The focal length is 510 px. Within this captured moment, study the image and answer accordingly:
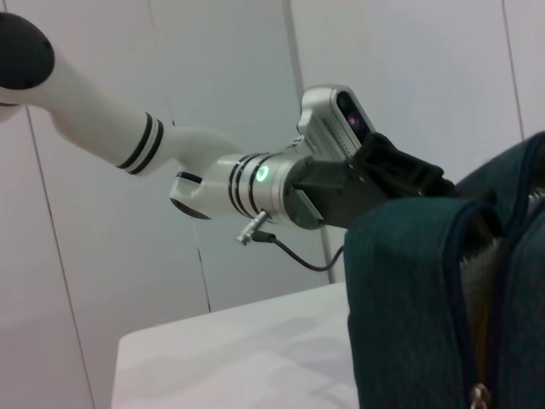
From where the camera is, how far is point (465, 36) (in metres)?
0.773

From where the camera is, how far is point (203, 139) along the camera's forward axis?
0.481 meters

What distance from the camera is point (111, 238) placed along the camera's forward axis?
1.473 metres

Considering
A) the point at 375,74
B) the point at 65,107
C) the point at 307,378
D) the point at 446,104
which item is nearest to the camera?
the point at 65,107

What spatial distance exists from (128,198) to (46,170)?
0.228m

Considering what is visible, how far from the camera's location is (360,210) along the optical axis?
1.107 ft

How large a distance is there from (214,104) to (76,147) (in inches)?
15.67

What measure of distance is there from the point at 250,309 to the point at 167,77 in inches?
35.48

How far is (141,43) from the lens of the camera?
142.3cm

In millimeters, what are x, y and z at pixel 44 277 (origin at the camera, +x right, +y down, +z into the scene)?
(-657, 199, 1463)

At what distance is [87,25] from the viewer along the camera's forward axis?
1397 mm

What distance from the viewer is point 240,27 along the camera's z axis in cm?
145.9

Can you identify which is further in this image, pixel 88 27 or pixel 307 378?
pixel 88 27

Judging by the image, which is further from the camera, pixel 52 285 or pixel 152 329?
pixel 52 285

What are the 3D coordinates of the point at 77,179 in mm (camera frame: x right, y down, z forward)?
(-559, -76, 1443)

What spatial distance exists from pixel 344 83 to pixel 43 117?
0.820 metres

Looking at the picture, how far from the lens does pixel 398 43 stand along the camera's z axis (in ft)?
3.099
